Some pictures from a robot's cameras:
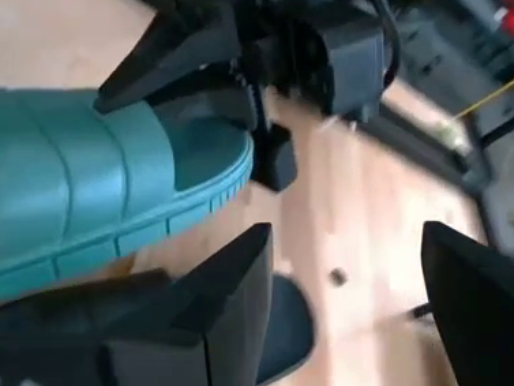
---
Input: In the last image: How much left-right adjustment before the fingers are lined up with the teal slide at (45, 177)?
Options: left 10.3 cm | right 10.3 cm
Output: left 10.3 cm
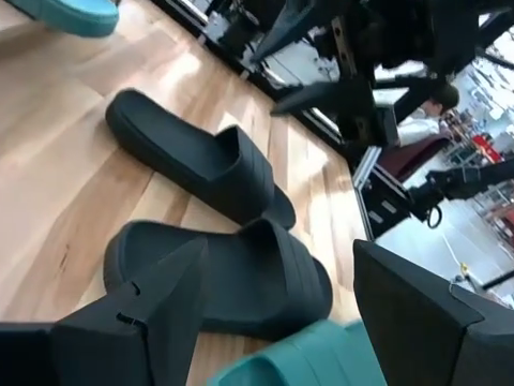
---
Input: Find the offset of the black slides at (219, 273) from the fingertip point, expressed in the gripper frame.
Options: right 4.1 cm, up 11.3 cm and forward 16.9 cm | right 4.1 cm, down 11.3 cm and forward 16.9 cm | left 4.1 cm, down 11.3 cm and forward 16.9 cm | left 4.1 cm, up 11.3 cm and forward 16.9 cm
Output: left 4.1 cm, down 11.3 cm and forward 16.9 cm
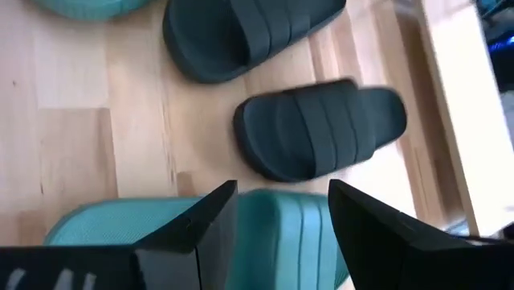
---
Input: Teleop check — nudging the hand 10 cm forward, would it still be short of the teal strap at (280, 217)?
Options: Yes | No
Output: No
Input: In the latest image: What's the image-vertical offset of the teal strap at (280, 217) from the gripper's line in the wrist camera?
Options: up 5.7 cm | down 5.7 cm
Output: down 5.7 cm
